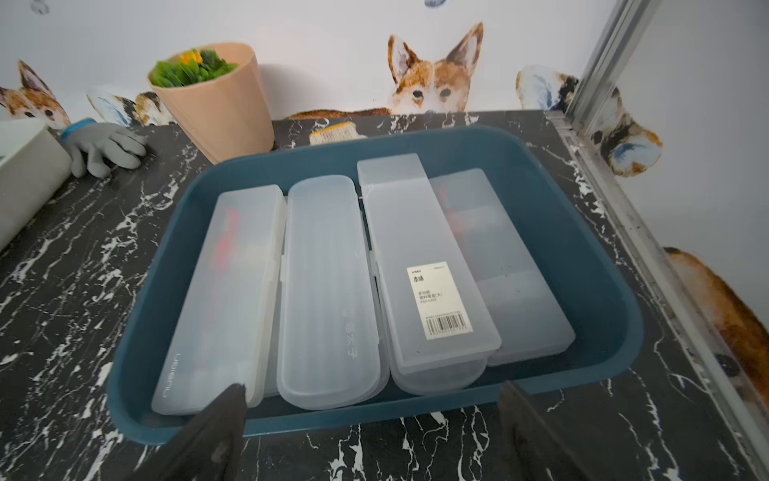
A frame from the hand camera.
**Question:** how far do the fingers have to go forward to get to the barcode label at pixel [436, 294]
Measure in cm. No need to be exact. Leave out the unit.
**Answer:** 10

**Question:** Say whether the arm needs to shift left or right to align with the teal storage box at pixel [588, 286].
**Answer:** right

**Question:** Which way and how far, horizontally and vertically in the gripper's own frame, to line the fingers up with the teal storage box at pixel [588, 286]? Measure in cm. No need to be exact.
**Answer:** right: 16, down: 3

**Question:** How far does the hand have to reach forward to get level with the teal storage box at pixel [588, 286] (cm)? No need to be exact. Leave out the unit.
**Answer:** 10

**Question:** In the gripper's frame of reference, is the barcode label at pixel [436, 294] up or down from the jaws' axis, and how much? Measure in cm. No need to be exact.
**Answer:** down: 3

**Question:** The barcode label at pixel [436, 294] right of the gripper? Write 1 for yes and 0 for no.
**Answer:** 1

